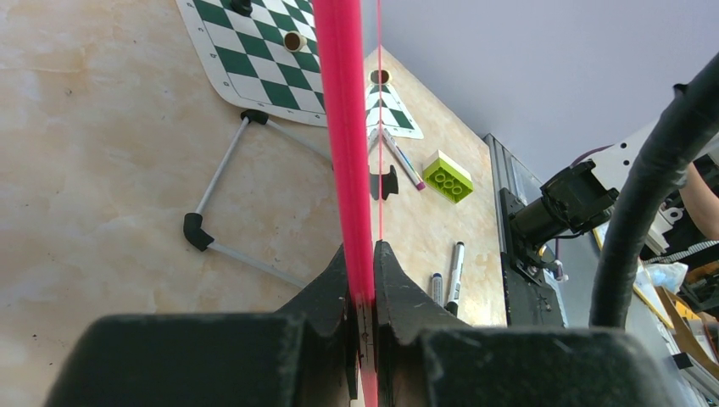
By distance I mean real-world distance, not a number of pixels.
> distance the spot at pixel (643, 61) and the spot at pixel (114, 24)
0.840 m
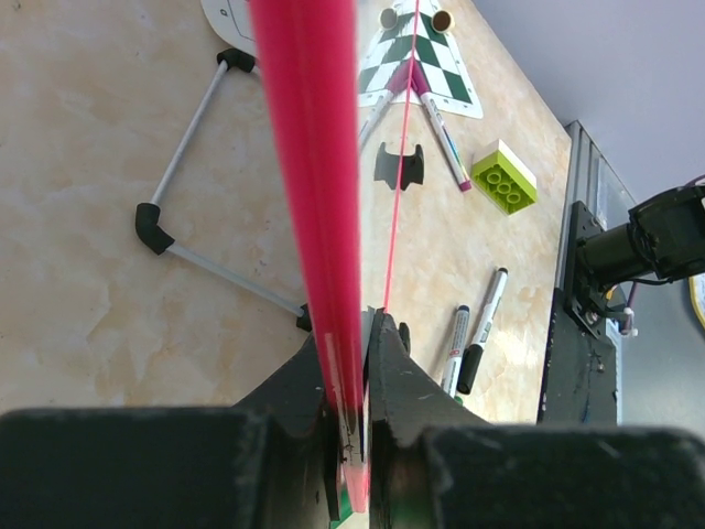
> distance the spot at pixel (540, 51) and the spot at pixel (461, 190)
0.415 m
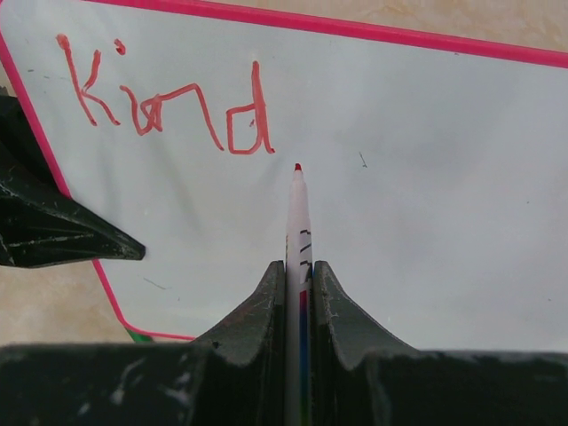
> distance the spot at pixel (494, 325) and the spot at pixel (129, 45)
0.328 m
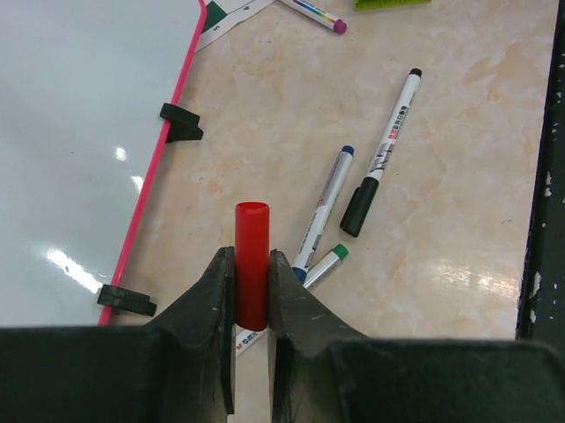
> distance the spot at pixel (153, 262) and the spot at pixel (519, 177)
0.252 m
